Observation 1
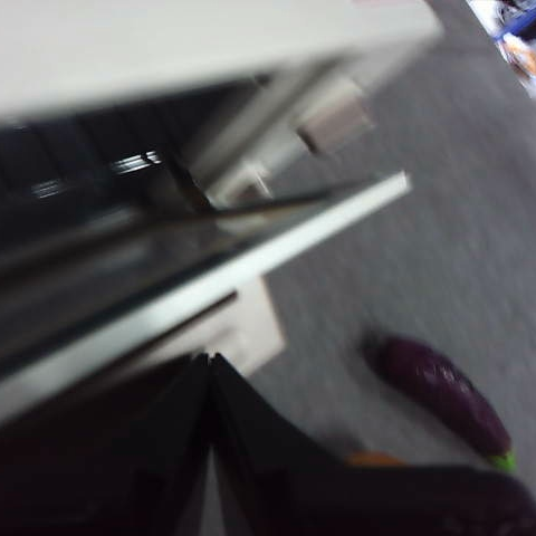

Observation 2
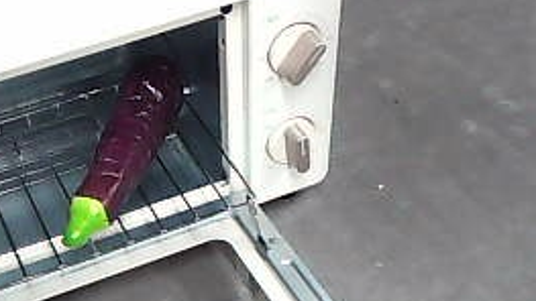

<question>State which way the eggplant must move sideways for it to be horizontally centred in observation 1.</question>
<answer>left</answer>
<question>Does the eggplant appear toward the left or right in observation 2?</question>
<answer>left</answer>
